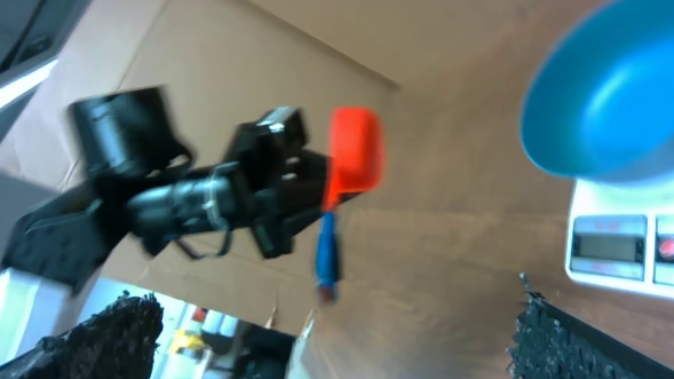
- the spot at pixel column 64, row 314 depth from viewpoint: 11.7 in
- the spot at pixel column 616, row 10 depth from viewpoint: 12.3 in
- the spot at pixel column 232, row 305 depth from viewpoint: 36.9 in
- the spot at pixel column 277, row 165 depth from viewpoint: 11.5 in
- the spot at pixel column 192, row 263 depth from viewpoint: 35.5 in
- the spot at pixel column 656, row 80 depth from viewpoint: 12.4 in
